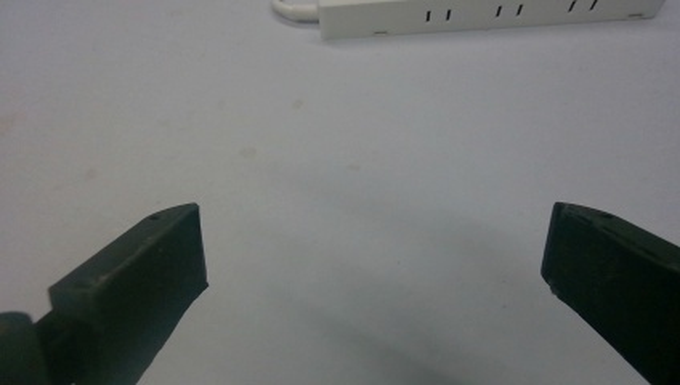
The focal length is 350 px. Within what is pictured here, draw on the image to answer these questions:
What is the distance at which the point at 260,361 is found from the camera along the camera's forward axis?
132 mm

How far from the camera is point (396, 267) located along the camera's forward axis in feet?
0.48

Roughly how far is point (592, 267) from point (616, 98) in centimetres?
15.9

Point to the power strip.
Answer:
(481, 16)

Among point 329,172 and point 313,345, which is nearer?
point 313,345

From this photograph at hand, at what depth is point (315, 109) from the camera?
0.20 metres

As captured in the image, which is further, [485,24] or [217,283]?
[485,24]

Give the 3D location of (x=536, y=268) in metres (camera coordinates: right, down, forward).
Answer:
(0.081, 0.031, 0.142)

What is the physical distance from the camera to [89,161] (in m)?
0.20

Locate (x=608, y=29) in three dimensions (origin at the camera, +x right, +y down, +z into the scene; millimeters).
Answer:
(170, -103, 218)

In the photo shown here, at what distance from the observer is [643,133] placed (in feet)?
0.57

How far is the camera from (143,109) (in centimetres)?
21.7

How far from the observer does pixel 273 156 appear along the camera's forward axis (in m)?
0.19

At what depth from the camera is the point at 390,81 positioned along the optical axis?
21.0 centimetres

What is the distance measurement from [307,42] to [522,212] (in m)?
0.17

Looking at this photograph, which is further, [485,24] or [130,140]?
[485,24]

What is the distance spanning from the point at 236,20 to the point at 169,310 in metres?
0.25

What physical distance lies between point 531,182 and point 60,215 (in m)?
0.24
